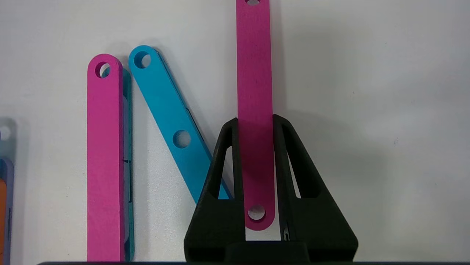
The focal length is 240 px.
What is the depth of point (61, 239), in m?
0.143
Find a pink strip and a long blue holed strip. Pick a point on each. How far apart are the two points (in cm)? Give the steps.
Pink strip: at (253, 29), depth ≈ 12.6 cm
Long blue holed strip: at (152, 76), depth ≈ 13.3 cm
Offset across the image ≈ 6.0 cm
Depth offset = 13.3 - 12.6 = 0.7 cm
Distance = √(offset across the image² + depth offset²) = √(6.0² + 0.7²) = 6.0 cm
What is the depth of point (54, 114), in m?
0.148
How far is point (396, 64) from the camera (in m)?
0.123
